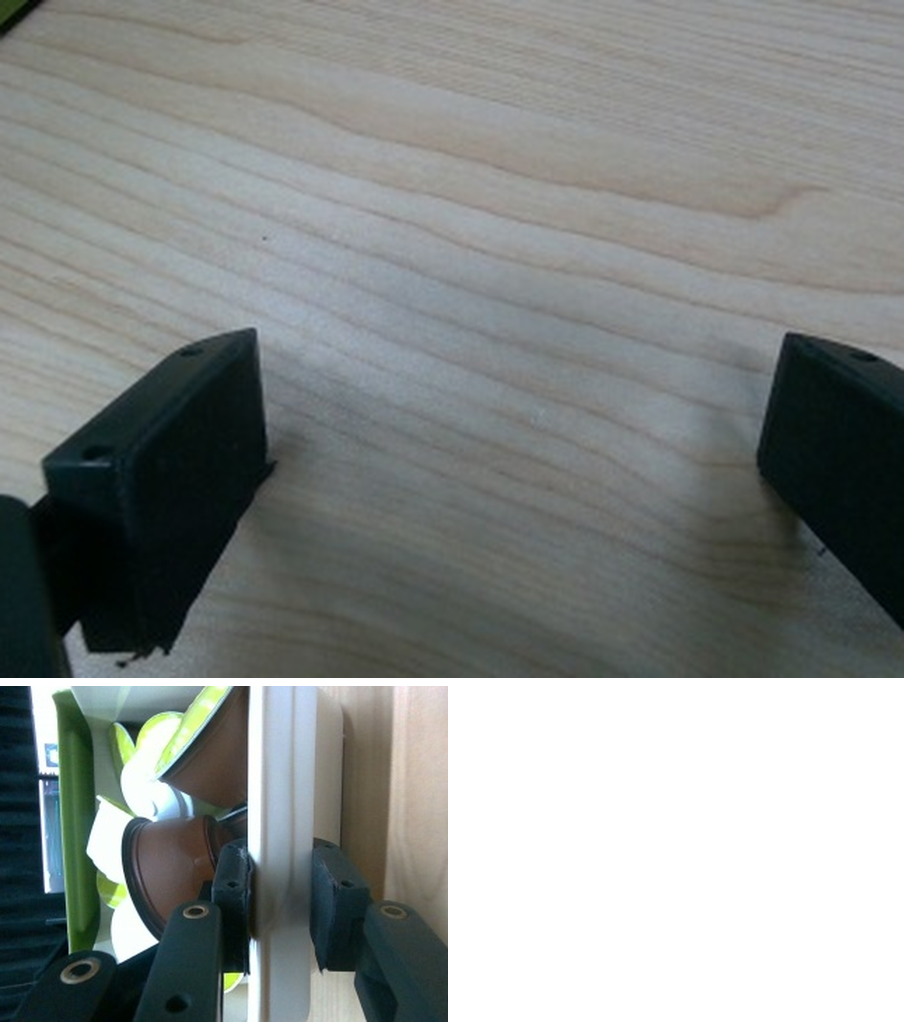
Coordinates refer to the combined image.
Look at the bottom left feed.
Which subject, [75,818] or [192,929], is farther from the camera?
[75,818]

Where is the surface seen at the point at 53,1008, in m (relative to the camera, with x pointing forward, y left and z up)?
(0.051, 0.027, -0.025)

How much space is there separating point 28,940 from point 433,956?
2.07 m

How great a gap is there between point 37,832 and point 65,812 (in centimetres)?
178.0

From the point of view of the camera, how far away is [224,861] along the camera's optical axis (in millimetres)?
87

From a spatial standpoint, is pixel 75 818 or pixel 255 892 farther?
pixel 75 818

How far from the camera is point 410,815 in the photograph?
0.335ft

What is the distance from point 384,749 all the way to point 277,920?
80 mm

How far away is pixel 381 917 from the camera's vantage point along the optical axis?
0.215 ft

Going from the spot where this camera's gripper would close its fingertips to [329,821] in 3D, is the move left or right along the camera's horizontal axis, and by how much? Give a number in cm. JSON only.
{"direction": "right", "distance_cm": 2.5}

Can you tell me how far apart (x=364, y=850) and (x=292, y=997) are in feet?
0.23

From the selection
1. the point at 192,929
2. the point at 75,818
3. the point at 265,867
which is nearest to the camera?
the point at 192,929

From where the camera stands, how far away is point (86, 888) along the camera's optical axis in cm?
18.3

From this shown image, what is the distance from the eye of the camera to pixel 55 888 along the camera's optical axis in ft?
5.28

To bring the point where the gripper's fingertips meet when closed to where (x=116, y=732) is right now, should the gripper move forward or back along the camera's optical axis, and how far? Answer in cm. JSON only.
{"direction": "forward", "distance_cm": 6.2}

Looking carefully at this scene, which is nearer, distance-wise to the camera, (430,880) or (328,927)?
(328,927)

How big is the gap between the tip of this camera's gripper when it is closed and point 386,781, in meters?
0.06

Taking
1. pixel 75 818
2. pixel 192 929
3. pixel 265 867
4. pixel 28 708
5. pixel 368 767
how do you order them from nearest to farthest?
pixel 192 929, pixel 265 867, pixel 368 767, pixel 75 818, pixel 28 708

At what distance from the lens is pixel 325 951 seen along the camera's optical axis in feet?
0.25

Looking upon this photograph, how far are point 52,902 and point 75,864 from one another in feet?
5.79

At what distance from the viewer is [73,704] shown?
15.9 cm

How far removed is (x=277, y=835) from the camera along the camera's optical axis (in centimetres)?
8.6

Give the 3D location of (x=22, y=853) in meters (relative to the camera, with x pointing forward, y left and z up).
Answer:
(1.708, 1.074, 0.004)

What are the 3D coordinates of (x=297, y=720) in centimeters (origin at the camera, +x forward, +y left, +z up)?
(8.3, -2.1, 3.7)

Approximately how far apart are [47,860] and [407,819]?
178.4 centimetres

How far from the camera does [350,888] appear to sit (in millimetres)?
71

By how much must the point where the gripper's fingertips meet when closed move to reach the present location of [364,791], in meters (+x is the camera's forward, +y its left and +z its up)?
(0.013, -0.040, 0.033)
